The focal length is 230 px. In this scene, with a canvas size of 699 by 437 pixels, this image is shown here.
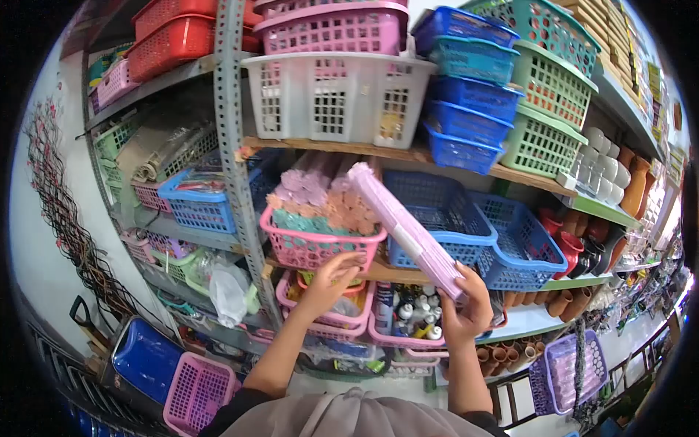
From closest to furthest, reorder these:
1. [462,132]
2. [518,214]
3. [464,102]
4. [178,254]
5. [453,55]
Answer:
[453,55] < [464,102] < [462,132] < [178,254] < [518,214]

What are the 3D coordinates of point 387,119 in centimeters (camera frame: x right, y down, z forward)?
(6.6, -17.2, 36.0)

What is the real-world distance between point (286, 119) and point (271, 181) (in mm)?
393

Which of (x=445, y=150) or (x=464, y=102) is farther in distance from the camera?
(x=445, y=150)

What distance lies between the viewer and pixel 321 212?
58.5cm

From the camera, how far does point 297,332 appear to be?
1.134 feet

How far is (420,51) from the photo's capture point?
16.06 inches

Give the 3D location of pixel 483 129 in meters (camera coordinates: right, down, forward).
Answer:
(0.214, -0.142, 0.294)

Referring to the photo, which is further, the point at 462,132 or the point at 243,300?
the point at 243,300

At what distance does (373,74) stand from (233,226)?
0.491 m

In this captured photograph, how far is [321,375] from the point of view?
1.046 metres

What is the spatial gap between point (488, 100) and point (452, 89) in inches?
2.32

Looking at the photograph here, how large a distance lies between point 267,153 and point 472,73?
628 millimetres

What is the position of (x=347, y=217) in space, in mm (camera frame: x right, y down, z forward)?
(-4, -3, 592)

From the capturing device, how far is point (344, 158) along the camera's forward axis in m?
0.686

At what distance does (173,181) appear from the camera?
56.2 cm

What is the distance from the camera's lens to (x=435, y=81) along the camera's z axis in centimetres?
32.6

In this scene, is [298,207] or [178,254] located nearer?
[298,207]

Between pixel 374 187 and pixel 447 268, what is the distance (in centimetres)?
18.6

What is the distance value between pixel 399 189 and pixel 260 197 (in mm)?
526

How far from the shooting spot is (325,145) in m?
0.407

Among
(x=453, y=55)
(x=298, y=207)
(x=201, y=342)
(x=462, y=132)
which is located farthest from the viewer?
(x=201, y=342)

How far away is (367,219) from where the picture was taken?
588 millimetres
